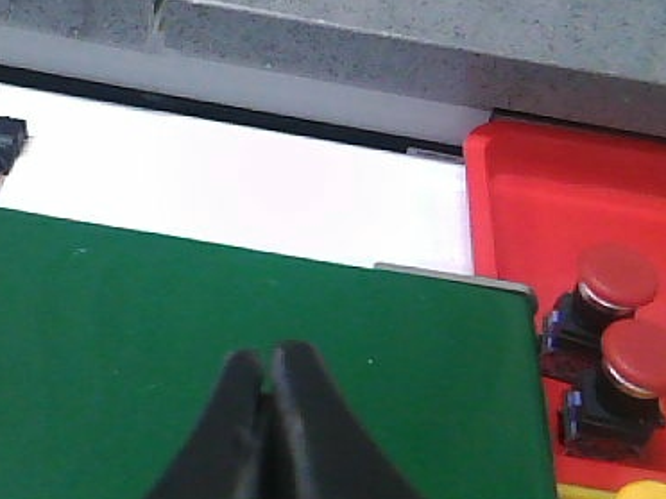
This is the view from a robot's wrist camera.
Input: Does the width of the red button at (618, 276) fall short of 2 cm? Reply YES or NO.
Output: NO
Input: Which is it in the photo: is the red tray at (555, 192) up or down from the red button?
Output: up
